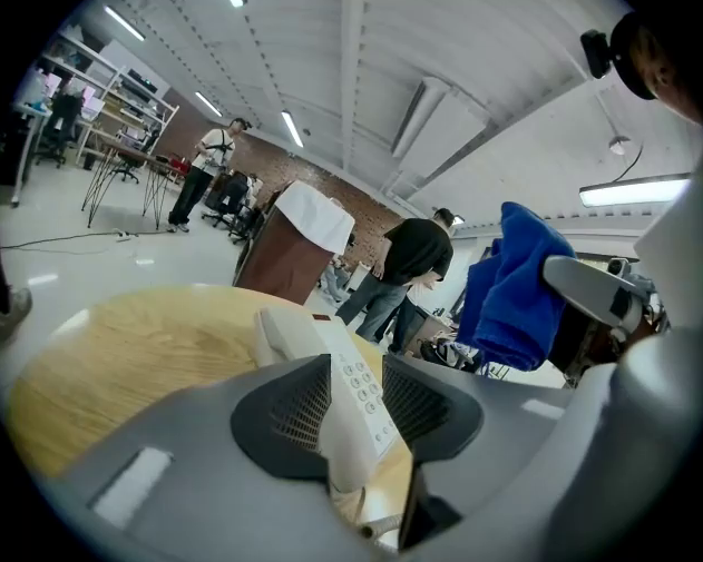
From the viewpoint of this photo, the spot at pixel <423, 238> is 117 cm away.
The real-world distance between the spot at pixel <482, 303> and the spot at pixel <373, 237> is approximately 437 cm.
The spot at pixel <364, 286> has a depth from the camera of 139 cm.
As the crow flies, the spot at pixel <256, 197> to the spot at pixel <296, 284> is 433 cm.
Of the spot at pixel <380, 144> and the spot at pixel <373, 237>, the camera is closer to the spot at pixel <380, 144>.
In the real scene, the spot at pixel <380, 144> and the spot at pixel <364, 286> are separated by 287 cm, point to point.
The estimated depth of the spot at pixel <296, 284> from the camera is 96 cm.
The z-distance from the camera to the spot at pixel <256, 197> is 389 cm.
